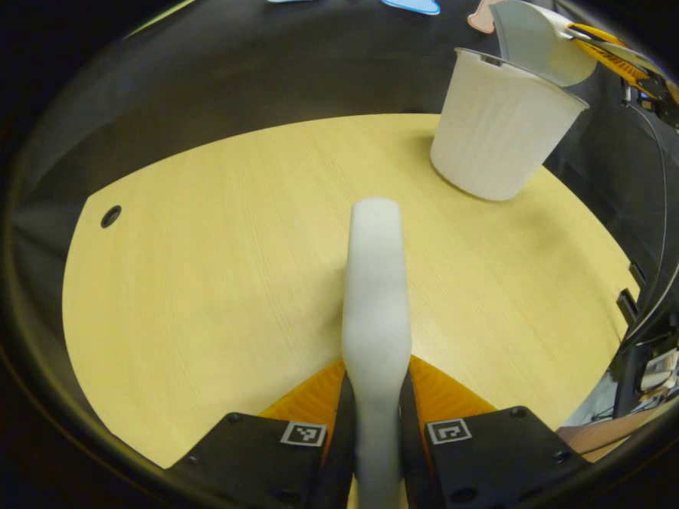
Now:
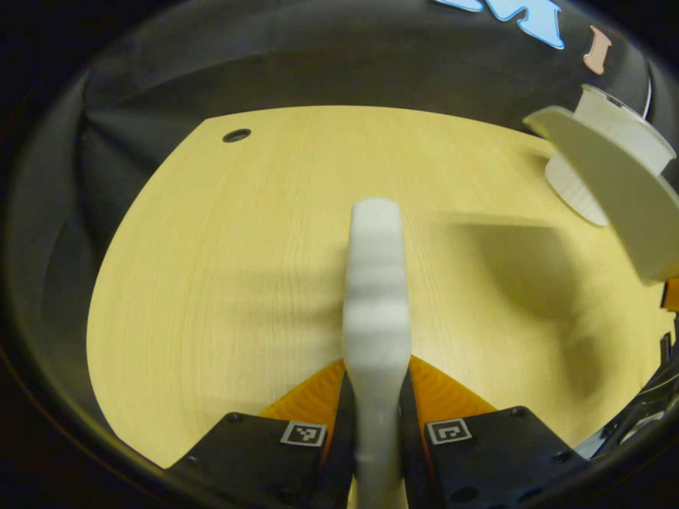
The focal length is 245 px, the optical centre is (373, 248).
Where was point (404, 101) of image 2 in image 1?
[261, 121]
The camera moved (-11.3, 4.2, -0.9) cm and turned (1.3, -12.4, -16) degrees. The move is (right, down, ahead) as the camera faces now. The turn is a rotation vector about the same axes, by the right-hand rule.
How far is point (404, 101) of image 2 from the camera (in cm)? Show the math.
In image 1: (261, 121)
Lens distortion: too large to triangulate
Depth by eye ≈ 43.4 cm
